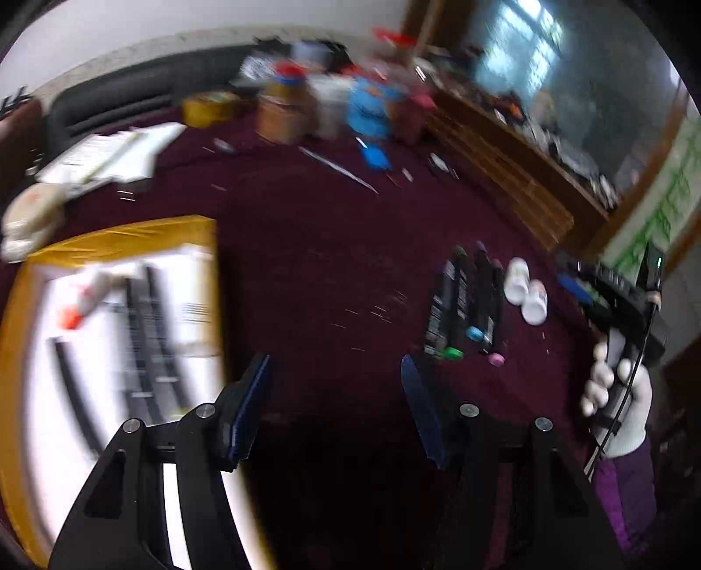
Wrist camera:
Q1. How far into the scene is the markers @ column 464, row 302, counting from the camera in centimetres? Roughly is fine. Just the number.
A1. 26

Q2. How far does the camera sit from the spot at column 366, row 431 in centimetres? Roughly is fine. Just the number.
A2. 18

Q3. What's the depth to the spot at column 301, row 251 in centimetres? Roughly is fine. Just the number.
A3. 26

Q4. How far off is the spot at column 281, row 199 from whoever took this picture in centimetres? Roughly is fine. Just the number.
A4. 31

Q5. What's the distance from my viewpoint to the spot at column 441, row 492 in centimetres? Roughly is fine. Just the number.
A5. 15

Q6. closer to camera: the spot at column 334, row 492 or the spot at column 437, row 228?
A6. spot at column 334, row 492

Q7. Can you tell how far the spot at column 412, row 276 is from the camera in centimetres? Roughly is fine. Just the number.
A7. 27

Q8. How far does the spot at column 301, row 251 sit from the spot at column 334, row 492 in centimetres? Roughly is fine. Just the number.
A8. 21

